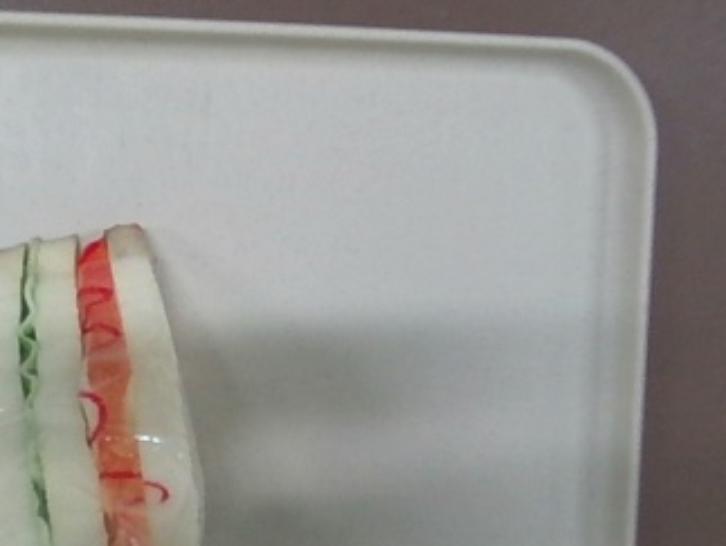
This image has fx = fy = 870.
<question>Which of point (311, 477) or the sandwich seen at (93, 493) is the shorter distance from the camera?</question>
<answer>the sandwich seen at (93, 493)</answer>
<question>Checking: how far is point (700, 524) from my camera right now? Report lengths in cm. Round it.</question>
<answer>roughly 33 cm</answer>
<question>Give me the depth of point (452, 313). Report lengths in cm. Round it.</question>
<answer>roughly 29 cm</answer>
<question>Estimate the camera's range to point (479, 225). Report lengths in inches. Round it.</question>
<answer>roughly 11 in</answer>
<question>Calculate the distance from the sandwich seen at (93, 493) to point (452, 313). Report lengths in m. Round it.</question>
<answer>roughly 0.13 m</answer>
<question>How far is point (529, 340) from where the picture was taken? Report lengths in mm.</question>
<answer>roughly 298 mm</answer>
